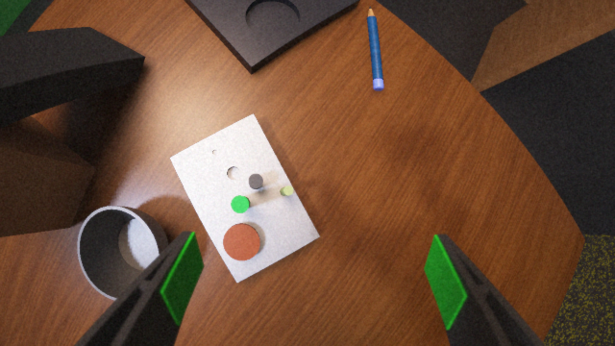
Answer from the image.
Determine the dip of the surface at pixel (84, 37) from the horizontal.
56 deg
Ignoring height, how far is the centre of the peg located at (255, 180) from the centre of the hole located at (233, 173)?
1.9 cm
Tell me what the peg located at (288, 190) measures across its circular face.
0.7 cm
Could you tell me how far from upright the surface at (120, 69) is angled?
0 deg
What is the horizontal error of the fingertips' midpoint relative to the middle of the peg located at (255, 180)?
3.5 cm
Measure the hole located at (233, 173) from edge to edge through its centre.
1.1 cm
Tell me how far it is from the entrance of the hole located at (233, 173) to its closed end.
0.8 cm
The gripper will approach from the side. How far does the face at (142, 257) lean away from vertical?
90 deg
